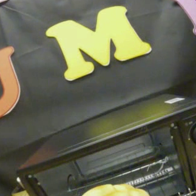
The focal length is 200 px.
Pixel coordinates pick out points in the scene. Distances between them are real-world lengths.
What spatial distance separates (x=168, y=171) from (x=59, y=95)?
499 millimetres

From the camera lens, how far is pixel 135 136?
266mm

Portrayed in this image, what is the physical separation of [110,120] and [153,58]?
437mm

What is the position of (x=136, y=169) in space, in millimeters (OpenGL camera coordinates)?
(94, -198, -443)

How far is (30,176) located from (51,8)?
78.5 centimetres

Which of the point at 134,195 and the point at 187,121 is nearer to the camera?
the point at 134,195

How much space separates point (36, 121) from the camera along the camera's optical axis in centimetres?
71.6

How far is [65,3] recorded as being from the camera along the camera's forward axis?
76.6 cm

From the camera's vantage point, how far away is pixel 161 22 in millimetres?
740

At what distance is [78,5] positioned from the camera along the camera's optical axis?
2.506 feet

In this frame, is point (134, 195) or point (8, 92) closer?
point (134, 195)

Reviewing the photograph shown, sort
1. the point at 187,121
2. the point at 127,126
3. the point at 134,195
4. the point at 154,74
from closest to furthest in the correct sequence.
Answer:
the point at 134,195, the point at 187,121, the point at 127,126, the point at 154,74

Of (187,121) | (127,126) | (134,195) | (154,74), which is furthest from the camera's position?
(154,74)

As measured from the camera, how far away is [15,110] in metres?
0.723

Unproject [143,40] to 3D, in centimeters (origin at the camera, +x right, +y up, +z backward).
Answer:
(17.1, 27.1, -73.4)

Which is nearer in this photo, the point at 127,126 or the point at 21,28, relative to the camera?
the point at 127,126

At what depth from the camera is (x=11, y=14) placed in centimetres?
76.2

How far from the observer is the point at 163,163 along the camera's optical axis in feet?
1.302

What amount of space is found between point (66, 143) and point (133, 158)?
0.237 meters

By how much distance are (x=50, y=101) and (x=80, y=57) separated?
8.82 inches

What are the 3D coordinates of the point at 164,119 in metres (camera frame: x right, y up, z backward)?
(0.093, -0.033, -0.264)

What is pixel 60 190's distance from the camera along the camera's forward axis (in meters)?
0.345

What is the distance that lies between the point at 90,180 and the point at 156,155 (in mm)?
189
